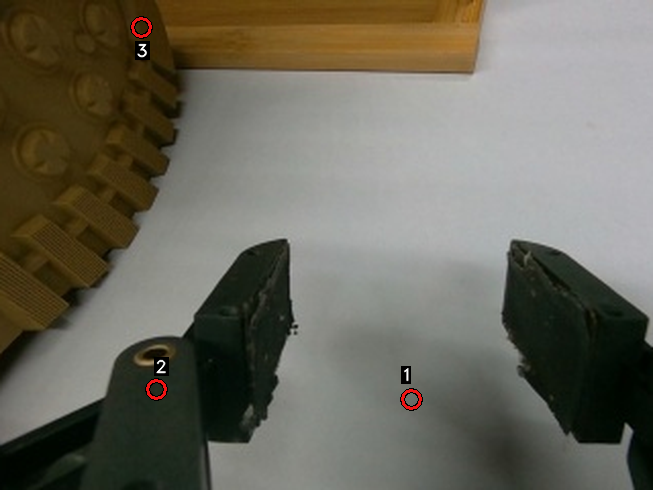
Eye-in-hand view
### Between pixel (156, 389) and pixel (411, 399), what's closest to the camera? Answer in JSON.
{"answer": "pixel (156, 389)"}

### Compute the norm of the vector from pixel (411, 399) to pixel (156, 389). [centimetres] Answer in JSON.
{"answer_cm": 7.7}

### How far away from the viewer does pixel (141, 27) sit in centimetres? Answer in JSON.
{"answer_cm": 17.7}

